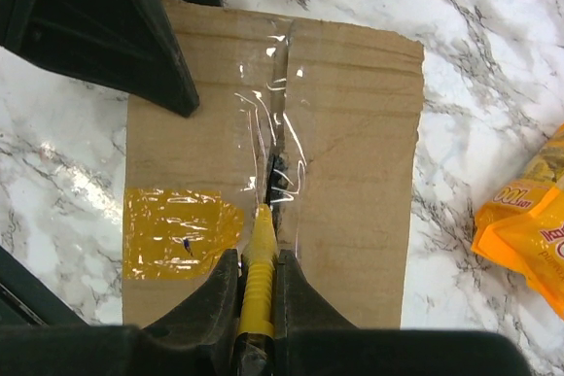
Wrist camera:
* **width (the yellow sticker located at (179, 231)) (millimeters):** 61
